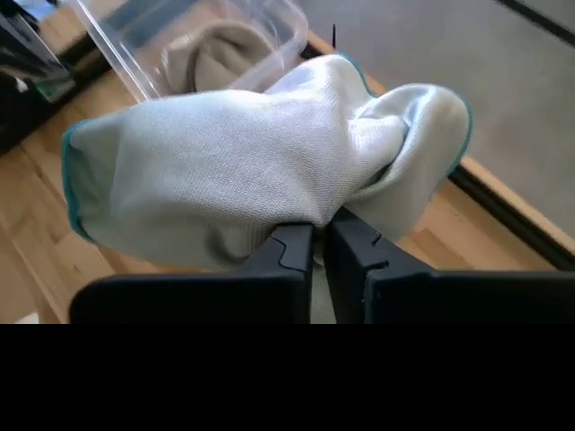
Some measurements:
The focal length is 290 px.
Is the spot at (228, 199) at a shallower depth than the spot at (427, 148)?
yes

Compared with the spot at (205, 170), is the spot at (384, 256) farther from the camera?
no

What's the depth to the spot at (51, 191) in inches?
16.9 inches

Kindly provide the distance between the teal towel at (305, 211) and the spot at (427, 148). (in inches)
2.3 inches

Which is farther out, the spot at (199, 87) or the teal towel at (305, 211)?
the spot at (199, 87)

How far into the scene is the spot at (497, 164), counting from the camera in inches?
48.6 inches

